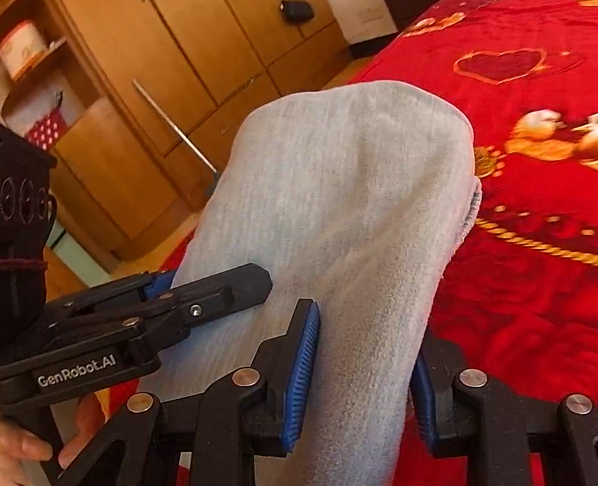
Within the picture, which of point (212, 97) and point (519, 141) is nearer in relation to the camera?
point (519, 141)

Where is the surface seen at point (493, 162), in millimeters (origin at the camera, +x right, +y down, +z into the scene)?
(159, -66, 256)

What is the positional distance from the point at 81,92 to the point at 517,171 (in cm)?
194.6

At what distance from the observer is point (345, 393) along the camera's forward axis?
80 millimetres

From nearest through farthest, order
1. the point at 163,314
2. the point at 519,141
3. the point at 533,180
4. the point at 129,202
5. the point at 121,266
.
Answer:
the point at 163,314 < the point at 533,180 < the point at 519,141 < the point at 129,202 < the point at 121,266

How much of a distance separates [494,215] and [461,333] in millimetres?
95

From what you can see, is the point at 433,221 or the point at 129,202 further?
the point at 129,202

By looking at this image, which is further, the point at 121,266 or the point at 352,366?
the point at 121,266

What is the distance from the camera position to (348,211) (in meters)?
0.14

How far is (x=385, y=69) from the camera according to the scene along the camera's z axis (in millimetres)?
586

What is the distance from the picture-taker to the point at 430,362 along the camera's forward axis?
0.08 m

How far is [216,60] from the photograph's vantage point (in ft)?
5.40

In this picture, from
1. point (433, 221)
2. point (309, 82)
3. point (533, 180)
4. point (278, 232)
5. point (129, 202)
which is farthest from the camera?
point (309, 82)

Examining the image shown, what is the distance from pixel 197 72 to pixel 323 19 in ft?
3.46

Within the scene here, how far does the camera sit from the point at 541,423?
0.180ft

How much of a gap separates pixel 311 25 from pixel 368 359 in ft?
7.88

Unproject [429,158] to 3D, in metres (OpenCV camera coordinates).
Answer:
(0.050, -0.033, 0.128)

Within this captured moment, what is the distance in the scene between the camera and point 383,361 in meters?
0.08

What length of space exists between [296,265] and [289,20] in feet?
7.22

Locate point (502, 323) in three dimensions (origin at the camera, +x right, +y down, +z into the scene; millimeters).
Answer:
(105, 45, 162)

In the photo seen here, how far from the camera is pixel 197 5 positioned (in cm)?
149.7

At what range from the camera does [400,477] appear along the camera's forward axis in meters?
0.14

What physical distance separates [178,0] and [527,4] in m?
1.59
